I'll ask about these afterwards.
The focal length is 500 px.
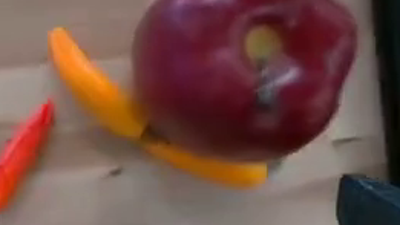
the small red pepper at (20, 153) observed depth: 7.5 inches.
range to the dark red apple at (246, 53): 5.5 inches.
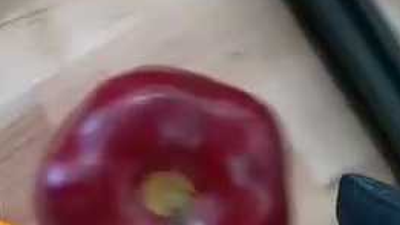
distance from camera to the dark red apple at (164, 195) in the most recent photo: 4.3 inches.
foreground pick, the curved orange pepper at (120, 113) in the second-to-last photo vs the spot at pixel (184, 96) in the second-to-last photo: The spot at pixel (184, 96) in the second-to-last photo.
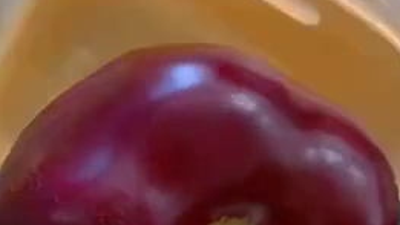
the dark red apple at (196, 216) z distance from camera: 2.7 inches.
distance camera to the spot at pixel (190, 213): 2.7 inches.
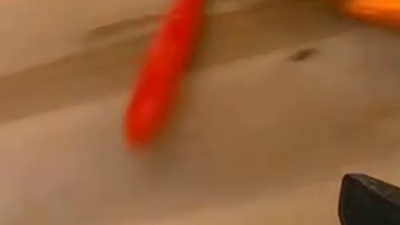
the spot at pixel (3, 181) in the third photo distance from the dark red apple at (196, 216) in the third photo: 1.2 inches.
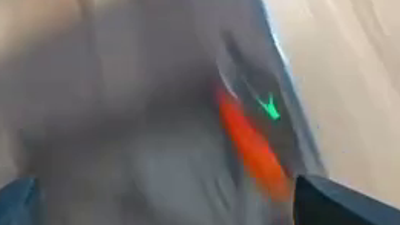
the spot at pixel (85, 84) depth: 12.3 inches.
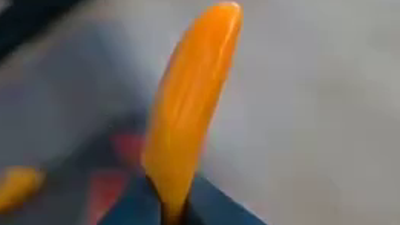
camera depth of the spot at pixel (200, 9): 15.8 inches.
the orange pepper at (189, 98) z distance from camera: 3.8 inches.
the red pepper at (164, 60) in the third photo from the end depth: 6.0 inches.
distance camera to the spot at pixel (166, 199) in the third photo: 2.6 inches.
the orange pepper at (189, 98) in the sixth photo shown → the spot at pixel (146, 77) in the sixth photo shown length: 11.3 inches.
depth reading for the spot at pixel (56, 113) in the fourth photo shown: 6.6 inches.
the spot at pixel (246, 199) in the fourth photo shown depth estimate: 6.4 inches.
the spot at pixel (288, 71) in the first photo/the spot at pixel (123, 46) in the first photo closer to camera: The spot at pixel (288, 71) in the first photo.
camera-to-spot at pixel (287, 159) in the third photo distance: 2.9 inches.
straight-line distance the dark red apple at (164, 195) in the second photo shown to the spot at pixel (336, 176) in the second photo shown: 4.2 inches.
